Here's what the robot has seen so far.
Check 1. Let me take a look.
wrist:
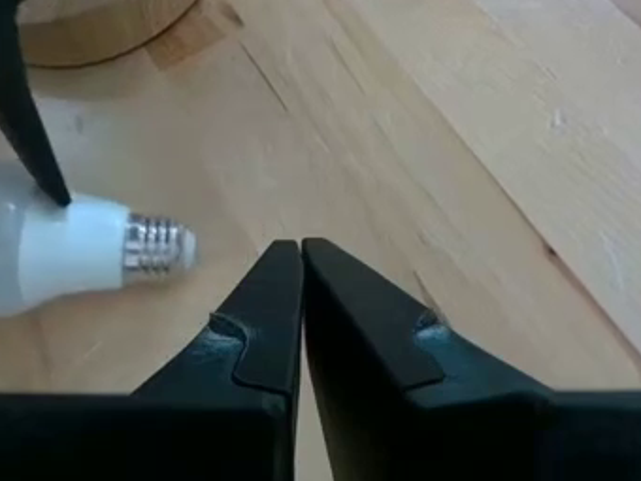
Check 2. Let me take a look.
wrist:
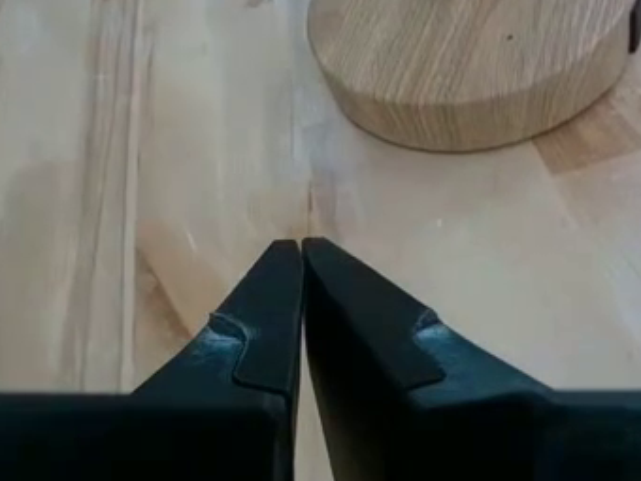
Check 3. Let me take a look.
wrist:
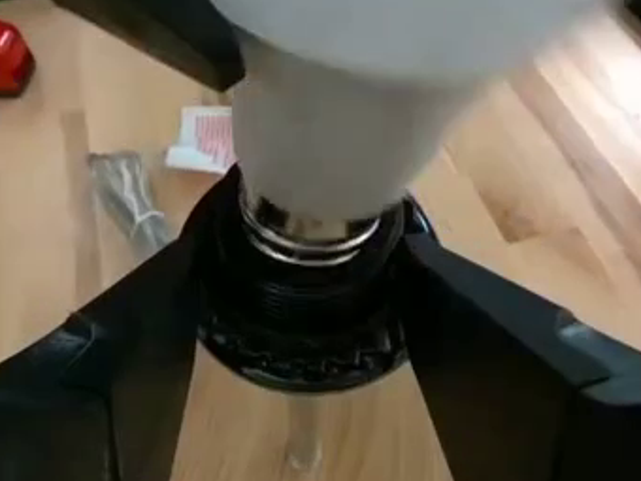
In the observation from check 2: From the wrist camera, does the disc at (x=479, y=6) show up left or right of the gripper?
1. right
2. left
1
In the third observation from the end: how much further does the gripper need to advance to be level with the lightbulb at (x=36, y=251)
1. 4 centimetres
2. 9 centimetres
2
